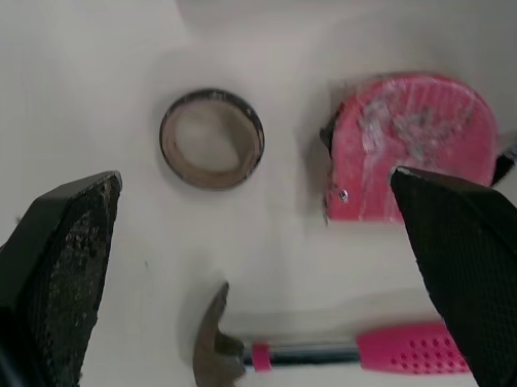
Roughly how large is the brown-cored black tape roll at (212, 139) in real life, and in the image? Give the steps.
Actual size ≈ 4.1 cm
Endpoints: (175, 102), (249, 176)
Size in pixels = sqrt((249 - 175)^2 + (176 - 102)^2) = 105 px
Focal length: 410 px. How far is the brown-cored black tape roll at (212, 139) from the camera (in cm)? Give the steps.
Depth = focal length * actual size / size in pixels = 410 * 4.1 / 105 = 16.0 cm
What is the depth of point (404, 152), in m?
0.14
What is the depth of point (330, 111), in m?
0.16
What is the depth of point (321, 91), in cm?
15.4
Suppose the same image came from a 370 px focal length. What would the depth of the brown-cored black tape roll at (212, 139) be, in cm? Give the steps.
Depth = focal length * actual size / size in pixels = 370 * 4.1 / 105 = 14.4 cm
